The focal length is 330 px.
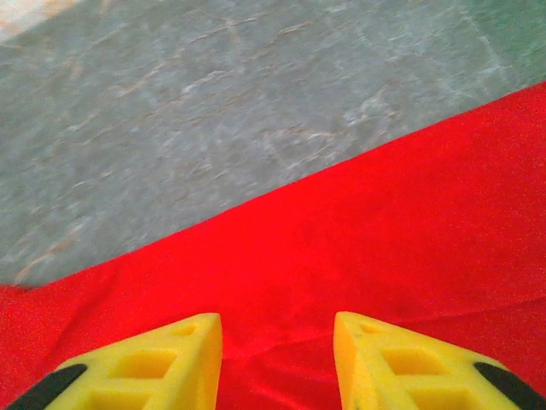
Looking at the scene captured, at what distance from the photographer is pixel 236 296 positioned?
0.665 feet

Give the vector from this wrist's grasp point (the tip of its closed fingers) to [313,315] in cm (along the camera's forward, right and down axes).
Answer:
(9.2, 2.0, 2.8)

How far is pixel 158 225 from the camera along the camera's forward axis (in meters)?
0.239

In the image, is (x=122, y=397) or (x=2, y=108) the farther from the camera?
(x=2, y=108)

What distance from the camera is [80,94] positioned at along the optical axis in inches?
12.02

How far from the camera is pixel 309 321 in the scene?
186 mm

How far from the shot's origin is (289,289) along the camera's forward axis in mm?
193

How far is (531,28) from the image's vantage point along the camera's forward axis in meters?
0.178

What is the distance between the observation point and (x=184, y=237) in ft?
0.742

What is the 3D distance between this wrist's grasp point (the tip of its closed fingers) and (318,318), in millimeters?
98

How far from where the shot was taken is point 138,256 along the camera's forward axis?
234 mm

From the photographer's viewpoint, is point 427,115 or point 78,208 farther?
point 78,208

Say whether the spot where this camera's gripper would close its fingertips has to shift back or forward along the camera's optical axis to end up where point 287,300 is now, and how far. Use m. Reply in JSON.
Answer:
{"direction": "forward", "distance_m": 0.099}

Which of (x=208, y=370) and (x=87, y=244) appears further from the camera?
(x=87, y=244)

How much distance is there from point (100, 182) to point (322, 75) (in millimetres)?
194

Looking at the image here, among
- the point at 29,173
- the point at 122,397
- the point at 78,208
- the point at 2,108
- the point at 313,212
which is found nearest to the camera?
the point at 122,397

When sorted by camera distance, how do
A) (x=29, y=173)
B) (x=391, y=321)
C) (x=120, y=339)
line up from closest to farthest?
(x=391, y=321) < (x=120, y=339) < (x=29, y=173)

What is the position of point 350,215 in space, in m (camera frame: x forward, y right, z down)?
(0.189, 0.042, 0.008)

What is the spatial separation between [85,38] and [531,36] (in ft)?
1.181

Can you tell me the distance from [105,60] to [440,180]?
0.983ft

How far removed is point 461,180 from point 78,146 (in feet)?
0.974

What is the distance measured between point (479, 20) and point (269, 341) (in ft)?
0.722

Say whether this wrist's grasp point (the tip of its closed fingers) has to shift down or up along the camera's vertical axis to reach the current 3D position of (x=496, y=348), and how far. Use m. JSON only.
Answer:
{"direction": "down", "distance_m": 0.032}

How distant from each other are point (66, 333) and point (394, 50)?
29.6cm

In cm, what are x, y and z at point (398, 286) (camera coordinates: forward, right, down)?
(17.3, 6.4, 4.4)

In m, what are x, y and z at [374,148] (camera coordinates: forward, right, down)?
(0.195, 0.058, -0.032)

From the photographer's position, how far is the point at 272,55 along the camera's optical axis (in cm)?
23.6
